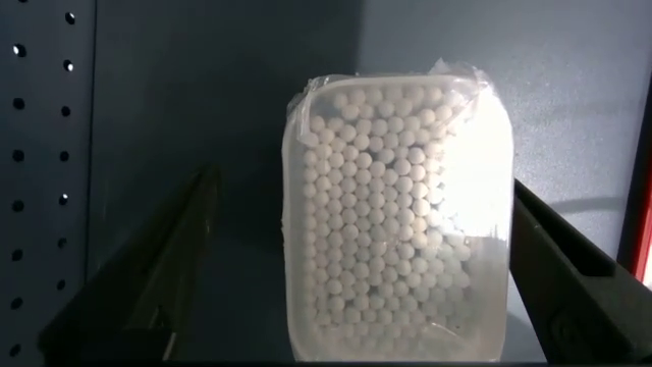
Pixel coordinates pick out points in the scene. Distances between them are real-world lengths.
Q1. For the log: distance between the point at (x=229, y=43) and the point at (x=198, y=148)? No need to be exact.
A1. Around 6 centimeters.

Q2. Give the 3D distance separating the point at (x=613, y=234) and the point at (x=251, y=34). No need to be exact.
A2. Around 21 centimeters.

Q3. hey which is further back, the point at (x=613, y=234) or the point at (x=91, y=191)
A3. The point at (x=91, y=191).

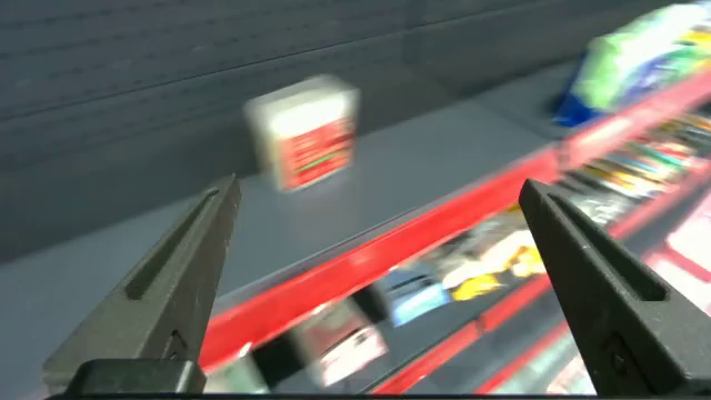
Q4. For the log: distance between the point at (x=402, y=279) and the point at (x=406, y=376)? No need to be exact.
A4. Around 18 centimeters.

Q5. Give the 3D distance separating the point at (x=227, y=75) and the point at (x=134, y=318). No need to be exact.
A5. Around 48 centimeters.

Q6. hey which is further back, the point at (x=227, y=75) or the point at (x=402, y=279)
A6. The point at (x=402, y=279).

